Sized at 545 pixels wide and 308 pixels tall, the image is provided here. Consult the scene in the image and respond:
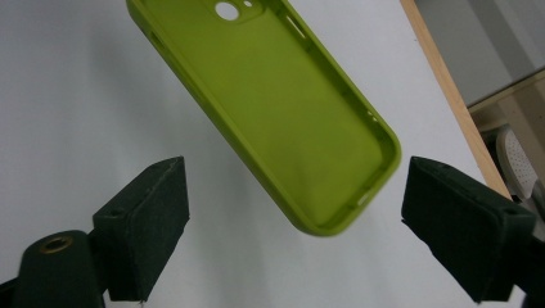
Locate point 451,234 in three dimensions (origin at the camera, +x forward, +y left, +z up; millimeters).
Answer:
(79, -51, -23)

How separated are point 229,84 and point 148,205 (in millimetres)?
89

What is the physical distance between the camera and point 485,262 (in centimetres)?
6.9

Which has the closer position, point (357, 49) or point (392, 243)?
point (392, 243)

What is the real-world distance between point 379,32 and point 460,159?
201mm

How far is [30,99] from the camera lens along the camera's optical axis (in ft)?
0.547

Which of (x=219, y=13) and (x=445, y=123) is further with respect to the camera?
(x=445, y=123)

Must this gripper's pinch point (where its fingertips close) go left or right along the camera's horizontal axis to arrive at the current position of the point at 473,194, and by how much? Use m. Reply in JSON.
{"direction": "right", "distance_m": 0.044}

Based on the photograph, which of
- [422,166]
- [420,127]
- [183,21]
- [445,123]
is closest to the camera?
[422,166]

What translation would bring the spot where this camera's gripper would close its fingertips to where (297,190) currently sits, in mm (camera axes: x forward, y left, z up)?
(24, -4, -12)

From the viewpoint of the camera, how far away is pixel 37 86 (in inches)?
6.75

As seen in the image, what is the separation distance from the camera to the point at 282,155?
140mm

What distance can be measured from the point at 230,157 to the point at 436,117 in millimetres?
296

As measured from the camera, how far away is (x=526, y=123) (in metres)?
1.130

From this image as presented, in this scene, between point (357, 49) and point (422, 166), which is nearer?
point (422, 166)

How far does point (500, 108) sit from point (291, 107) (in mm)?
1451

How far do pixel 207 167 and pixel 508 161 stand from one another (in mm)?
1827

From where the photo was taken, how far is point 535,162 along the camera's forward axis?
1.112 meters

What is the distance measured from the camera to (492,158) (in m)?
1.643

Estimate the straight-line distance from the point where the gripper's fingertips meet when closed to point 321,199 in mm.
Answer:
35

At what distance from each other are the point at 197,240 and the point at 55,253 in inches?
4.97

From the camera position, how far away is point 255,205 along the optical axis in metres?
0.204

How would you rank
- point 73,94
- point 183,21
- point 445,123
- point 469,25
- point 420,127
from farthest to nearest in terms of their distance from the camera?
1. point 469,25
2. point 445,123
3. point 420,127
4. point 73,94
5. point 183,21

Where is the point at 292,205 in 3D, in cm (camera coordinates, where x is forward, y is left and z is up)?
(12.2, -0.9, -2.3)

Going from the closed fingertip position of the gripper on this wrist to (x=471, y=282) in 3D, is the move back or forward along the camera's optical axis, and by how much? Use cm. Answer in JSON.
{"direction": "back", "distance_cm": 3.8}

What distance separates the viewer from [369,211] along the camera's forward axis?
0.826ft

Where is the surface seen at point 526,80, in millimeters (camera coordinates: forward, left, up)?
(1110, -1018, 294)
